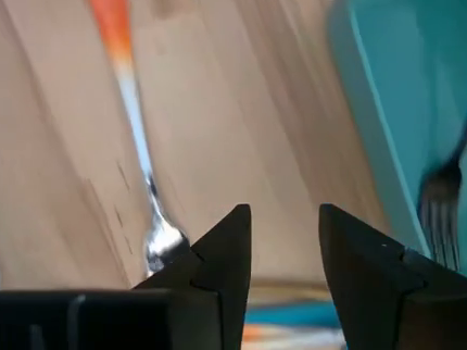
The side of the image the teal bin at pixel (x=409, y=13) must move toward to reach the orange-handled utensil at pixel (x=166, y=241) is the left.
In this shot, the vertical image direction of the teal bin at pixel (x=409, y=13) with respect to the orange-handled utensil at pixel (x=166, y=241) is up.
